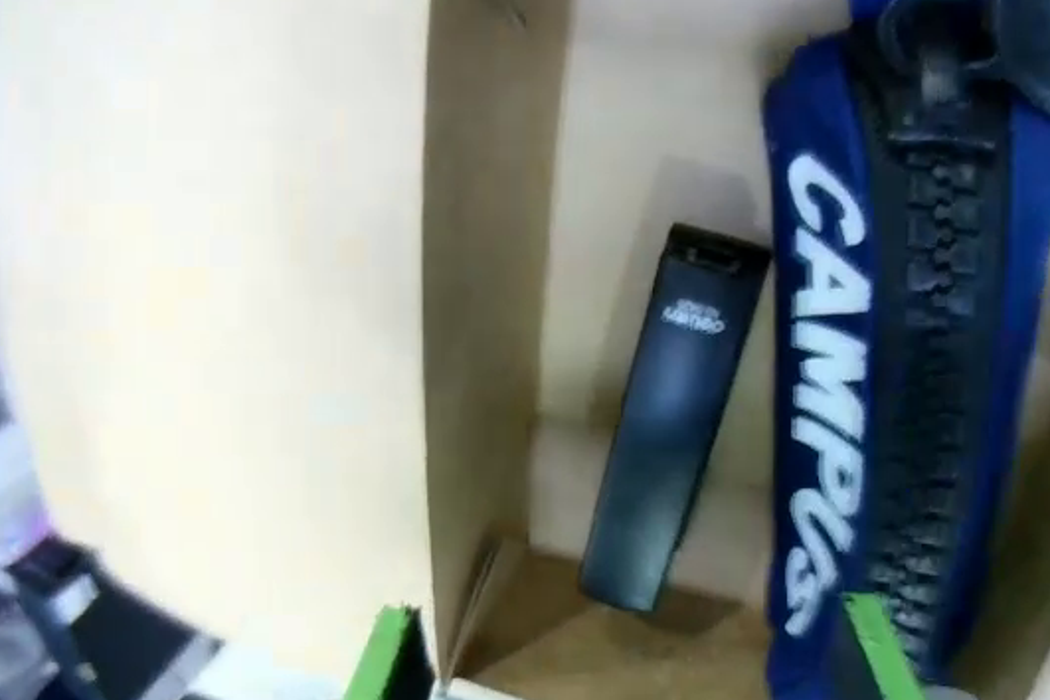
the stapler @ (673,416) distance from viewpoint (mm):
214
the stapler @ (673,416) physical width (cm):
3.0
